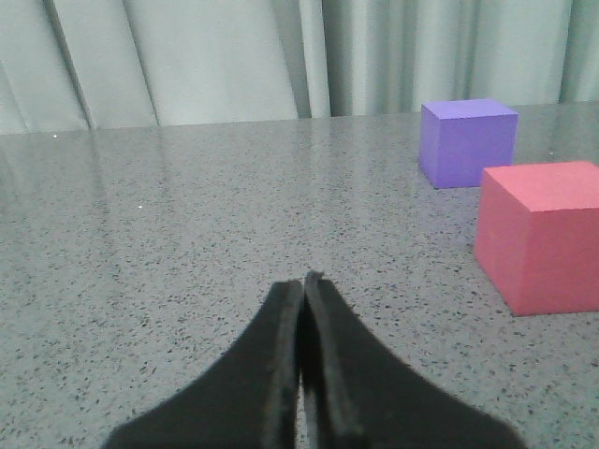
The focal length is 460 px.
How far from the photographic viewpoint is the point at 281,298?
0.10 meters

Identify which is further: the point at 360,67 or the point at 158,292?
the point at 360,67

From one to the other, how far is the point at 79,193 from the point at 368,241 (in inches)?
10.97

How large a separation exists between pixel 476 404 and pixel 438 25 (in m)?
0.52

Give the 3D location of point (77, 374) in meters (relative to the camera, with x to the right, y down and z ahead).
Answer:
(-0.104, 0.080, 0.215)

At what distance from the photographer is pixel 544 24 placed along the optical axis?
0.59 m

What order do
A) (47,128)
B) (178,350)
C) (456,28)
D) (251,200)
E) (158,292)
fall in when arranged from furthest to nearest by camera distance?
(47,128) > (456,28) > (251,200) > (158,292) > (178,350)

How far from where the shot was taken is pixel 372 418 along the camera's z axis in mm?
61

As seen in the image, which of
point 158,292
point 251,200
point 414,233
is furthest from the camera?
point 251,200

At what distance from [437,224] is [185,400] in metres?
0.28

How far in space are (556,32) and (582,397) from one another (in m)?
0.54

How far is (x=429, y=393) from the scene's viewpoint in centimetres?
6.7

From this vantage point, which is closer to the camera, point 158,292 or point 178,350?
point 178,350

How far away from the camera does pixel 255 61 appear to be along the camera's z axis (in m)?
0.61

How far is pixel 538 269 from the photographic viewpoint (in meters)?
0.22

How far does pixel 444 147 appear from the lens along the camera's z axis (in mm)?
367

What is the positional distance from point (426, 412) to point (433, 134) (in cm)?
34.1

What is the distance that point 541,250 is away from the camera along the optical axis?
0.22 meters

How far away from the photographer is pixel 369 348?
0.08m

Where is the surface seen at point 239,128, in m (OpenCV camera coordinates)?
(-0.080, -0.098, 0.600)

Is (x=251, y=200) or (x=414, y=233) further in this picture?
(x=251, y=200)

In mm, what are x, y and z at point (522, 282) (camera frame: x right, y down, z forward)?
(108, 39, 225)

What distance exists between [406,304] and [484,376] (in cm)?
5.6
